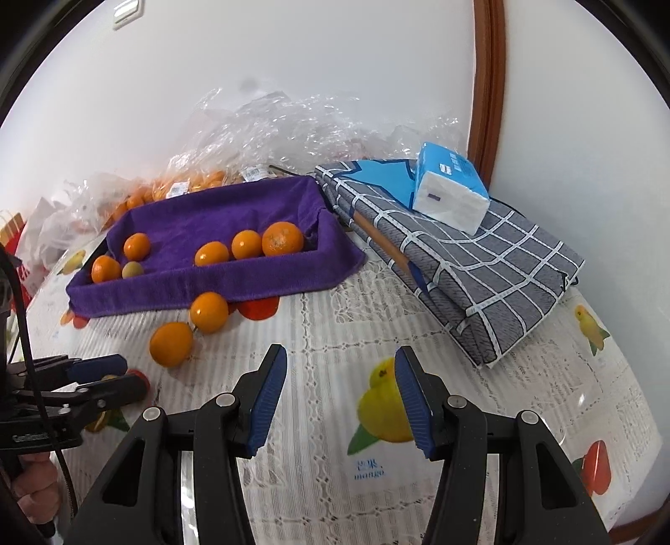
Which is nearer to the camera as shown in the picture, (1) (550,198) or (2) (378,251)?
(2) (378,251)

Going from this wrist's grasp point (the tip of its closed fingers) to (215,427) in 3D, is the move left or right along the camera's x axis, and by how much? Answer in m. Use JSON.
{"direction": "left", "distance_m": 0.038}

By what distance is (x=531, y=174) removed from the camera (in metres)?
0.382

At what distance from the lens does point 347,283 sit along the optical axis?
23.7cm

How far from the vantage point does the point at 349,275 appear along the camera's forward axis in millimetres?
243

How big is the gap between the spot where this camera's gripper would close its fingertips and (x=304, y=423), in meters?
0.055

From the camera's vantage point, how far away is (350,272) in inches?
9.64

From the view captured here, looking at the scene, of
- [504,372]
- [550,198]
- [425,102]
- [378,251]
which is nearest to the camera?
[504,372]

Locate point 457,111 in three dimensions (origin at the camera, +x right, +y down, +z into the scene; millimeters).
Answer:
(271, -399, 447)

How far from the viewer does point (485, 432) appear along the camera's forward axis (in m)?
0.059

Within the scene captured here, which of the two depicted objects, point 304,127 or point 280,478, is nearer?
point 280,478

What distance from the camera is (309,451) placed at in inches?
5.01

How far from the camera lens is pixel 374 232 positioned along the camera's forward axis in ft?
0.833

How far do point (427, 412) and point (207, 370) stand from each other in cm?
15.9

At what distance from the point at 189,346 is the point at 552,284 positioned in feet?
1.122

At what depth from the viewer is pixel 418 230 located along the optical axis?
0.717 feet

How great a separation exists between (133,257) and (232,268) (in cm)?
18.0

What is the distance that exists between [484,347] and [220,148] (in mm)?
521

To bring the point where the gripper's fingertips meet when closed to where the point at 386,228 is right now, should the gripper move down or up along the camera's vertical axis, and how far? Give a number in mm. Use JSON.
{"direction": "up", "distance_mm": 89}

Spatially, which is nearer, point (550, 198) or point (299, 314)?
point (299, 314)

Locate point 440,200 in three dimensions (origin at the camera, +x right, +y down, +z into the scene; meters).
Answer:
(0.116, -0.098, 0.268)

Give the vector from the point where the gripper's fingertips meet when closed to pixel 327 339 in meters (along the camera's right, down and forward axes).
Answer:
(-0.011, 0.004, 0.062)

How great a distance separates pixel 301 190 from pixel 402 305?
222mm

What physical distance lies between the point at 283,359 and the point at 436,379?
0.068 metres

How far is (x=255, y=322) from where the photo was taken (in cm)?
20.4

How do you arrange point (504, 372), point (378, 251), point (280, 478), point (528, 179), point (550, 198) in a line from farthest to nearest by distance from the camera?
point (528, 179) > point (550, 198) > point (378, 251) > point (504, 372) > point (280, 478)

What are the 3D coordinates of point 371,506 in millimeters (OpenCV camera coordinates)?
(17, 120, 101)
